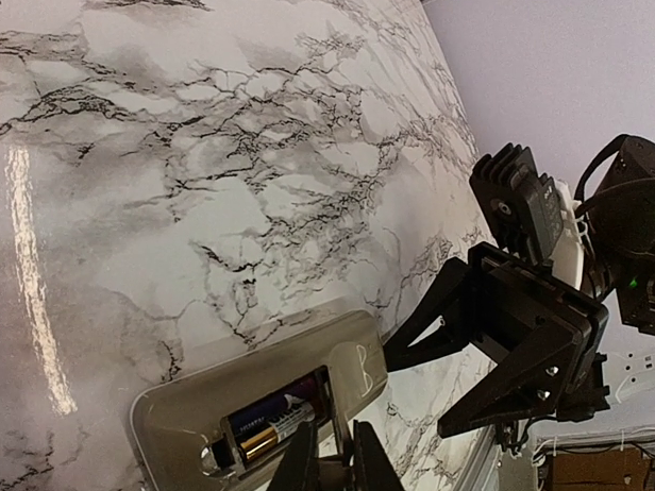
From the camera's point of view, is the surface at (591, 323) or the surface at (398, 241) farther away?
the surface at (398, 241)

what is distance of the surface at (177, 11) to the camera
0.144 metres

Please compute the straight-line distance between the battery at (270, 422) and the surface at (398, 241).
0.178 metres

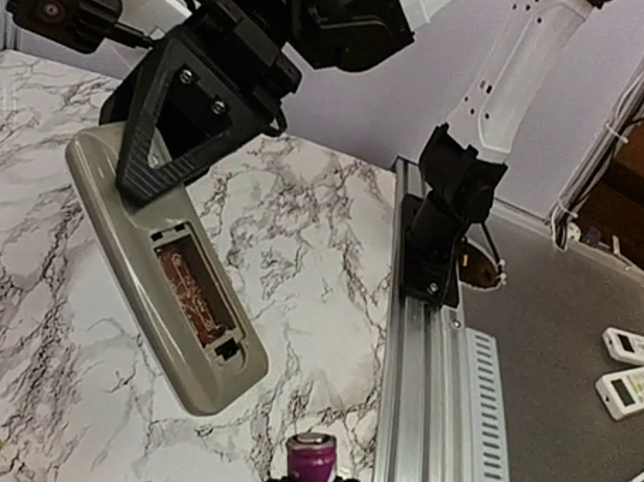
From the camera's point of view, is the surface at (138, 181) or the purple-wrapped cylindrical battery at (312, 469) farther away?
the surface at (138, 181)

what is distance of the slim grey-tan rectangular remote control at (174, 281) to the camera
0.187 metres

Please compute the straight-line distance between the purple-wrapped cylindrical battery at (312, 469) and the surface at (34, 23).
0.226 metres

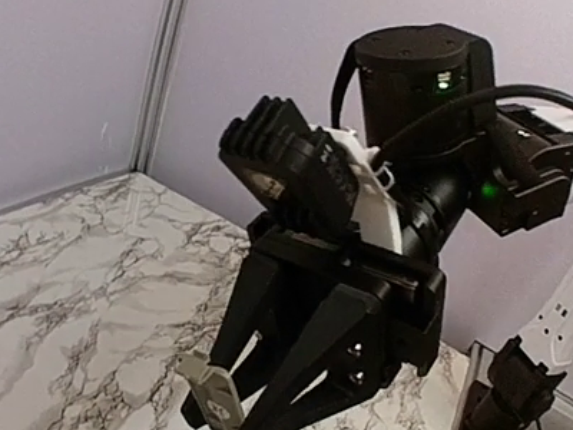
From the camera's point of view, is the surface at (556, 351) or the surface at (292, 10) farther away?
the surface at (292, 10)

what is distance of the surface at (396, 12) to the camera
0.691 metres

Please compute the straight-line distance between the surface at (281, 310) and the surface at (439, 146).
0.114 metres

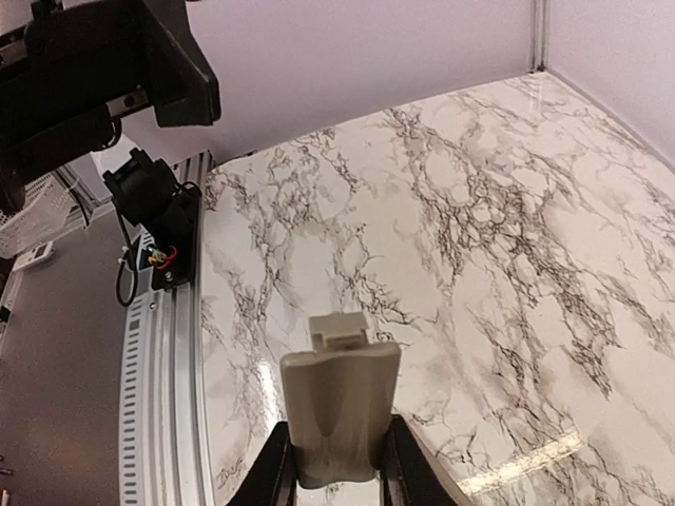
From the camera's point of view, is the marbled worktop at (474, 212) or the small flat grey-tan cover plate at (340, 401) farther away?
the marbled worktop

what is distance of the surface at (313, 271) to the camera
0.425 metres

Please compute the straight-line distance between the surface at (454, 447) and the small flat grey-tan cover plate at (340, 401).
0.261 metres

